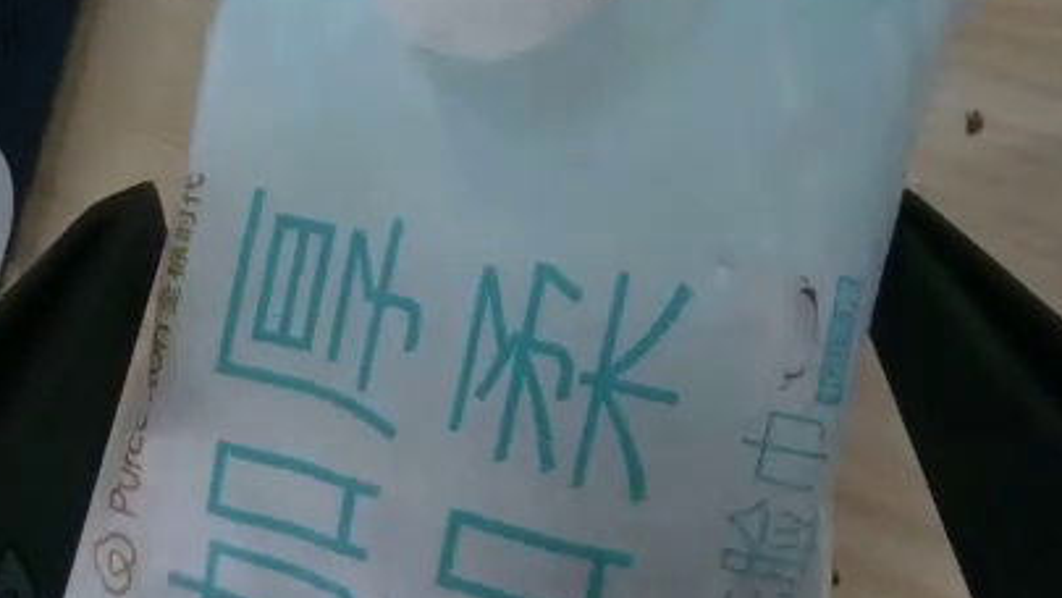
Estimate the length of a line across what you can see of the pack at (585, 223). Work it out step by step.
Real size ≈ 8.5 cm
Endpoints: (194, 125), (873, 295)
Size in the image = √((873 - 194)² + (295 - 125)²) = 700 px
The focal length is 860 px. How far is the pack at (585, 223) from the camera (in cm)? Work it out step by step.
Distance from the camera = focal length × real size / size in the image = 860 × 8.5 / 700 = 10.4 cm
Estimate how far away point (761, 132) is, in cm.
9.7
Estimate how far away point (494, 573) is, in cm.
10.0
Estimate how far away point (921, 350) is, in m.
0.10
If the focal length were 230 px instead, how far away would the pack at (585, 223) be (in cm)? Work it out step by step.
Distance from the camera = focal length × real size / size in the image = 230 × 8.5 / 700 = 2.8 cm
